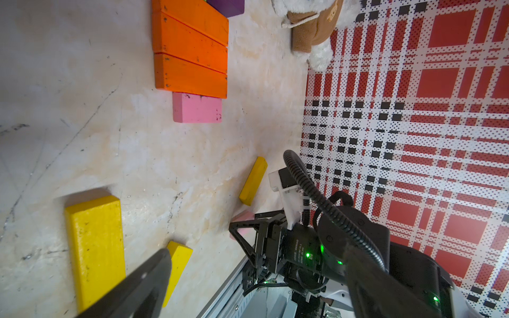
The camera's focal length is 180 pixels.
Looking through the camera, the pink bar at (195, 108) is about 0.20 m away.
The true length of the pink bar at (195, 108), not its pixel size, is 0.06 m.
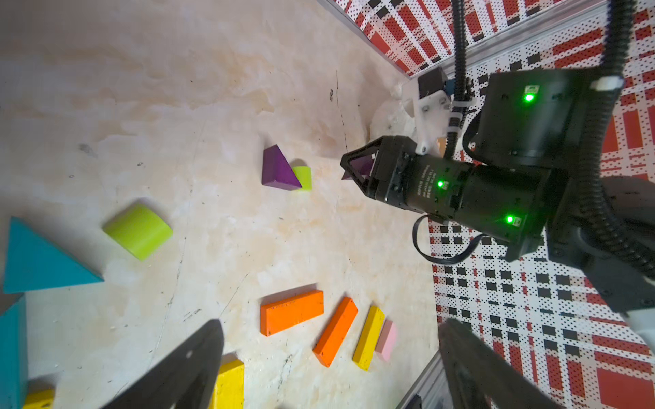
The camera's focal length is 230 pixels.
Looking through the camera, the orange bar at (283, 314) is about 0.27 m away.
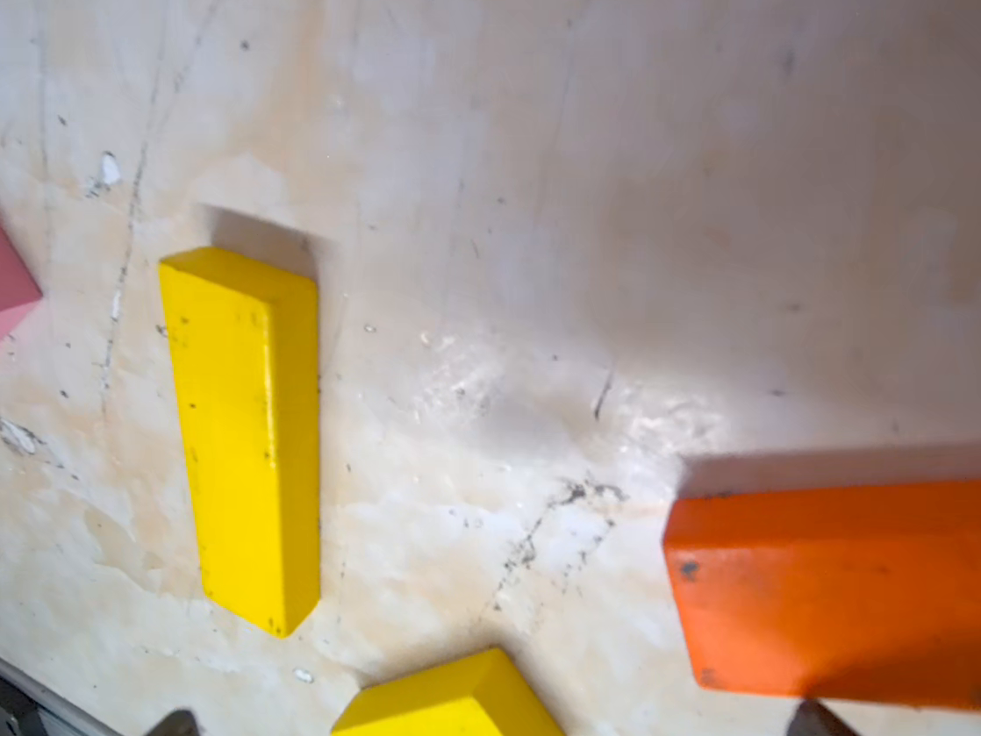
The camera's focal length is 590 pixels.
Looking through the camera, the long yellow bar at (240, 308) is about 0.11 m away.
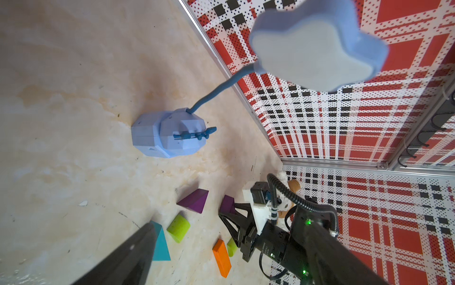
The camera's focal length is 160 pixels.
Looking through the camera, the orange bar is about 0.37 m away.
